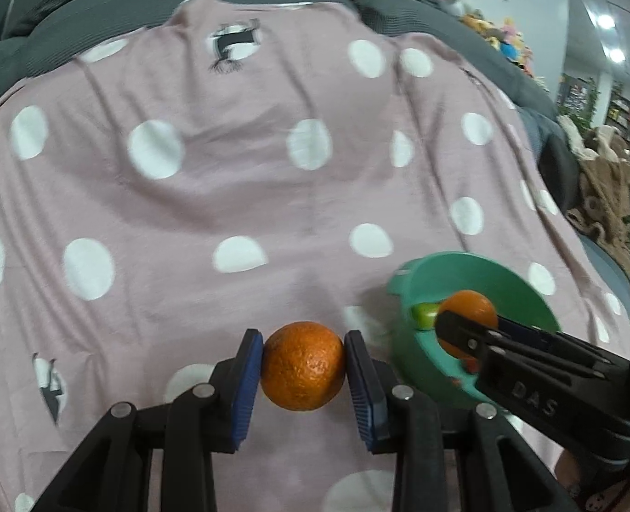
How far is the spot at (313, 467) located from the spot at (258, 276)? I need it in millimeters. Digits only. 214
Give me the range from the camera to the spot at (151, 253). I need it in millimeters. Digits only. 298
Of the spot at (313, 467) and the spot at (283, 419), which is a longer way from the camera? spot at (283, 419)
